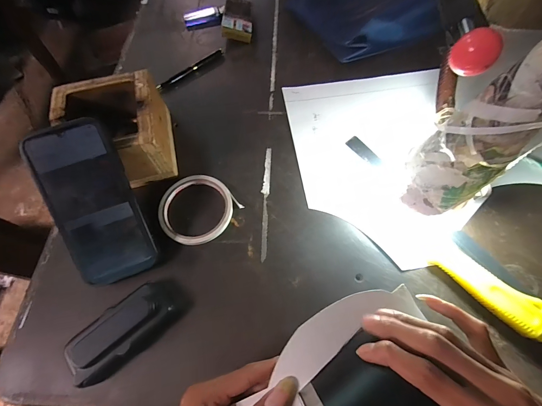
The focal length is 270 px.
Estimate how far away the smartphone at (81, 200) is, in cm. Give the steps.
Edges: (55, 125), (128, 277)
Physical size parallel to the image plane: about 18.2 cm
Size in the image = sqrt((128 - 55)^2 + (277 - 125)^2) = 169 px
Distance = focal length * physical size / size in the image = 270 * 18.2 / 169 = 29.1 cm
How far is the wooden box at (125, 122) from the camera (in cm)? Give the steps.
Edges: (50, 124), (165, 102)
Physical size parallel to the image plane: about 15.1 cm
Size in the image = sqrt((165 - 50)^2 + (124 - 102)^2) = 117 px
Distance = focal length * physical size / size in the image = 270 * 15.1 / 117 = 34.8 cm
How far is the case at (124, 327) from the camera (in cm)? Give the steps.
Edges: (72, 374), (176, 287)
Physical size parallel to the image plane: about 14.0 cm
Size in the image = sqrt((176 - 72)^2 + (374 - 287)^2) = 136 px
Distance = focal length * physical size / size in the image = 270 * 14.0 / 136 = 27.8 cm
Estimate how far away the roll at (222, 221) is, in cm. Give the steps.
Edges: (168, 236), (223, 182)
Physical size parallel to the image plane: about 9.7 cm
Size in the image = sqrt((223 - 168)^2 + (236 - 182)^2) = 77 px
Distance = focal length * physical size / size in the image = 270 * 9.7 / 77 = 34.0 cm
